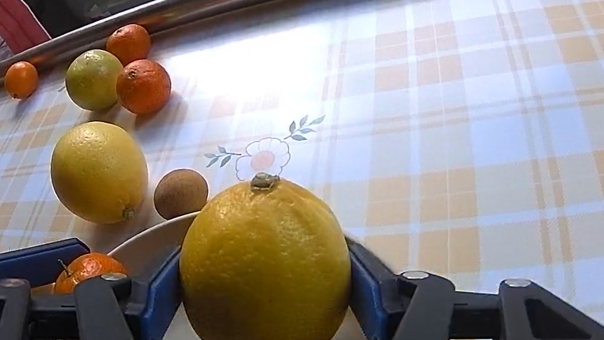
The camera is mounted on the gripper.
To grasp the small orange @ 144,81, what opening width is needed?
The breadth of the small orange @ 144,81 is about 0.038 m.
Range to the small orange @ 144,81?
The small orange @ 144,81 lies at roughly 0.304 m from the camera.
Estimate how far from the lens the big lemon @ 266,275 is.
Seen from the camera, the big lemon @ 266,275 lies at a depth of 0.107 m.
